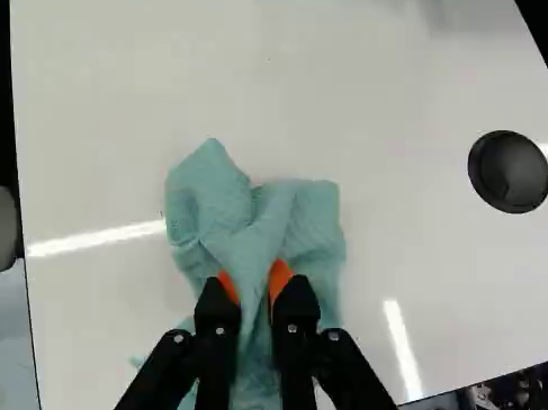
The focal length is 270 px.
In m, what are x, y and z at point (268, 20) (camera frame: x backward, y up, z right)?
(-0.320, 0.211, -0.007)

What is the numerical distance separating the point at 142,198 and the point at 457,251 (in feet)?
1.044

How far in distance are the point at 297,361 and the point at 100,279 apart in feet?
0.734

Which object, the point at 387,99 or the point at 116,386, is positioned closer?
the point at 116,386

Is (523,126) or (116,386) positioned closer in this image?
(116,386)

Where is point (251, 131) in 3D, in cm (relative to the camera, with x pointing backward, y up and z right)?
(-28.9, 7.7, -2.5)

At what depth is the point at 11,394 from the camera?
833 millimetres

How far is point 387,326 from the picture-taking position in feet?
0.833

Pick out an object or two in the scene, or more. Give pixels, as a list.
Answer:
- towel (302,224)

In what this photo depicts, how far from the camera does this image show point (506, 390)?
2.715 feet

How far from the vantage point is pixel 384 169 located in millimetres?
290

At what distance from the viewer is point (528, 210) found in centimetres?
28.9

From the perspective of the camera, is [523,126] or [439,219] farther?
[523,126]

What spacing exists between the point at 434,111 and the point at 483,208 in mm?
113

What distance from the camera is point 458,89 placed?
316 mm

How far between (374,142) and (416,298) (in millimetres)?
162

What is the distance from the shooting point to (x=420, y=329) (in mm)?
255

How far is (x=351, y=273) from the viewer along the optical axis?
262 millimetres
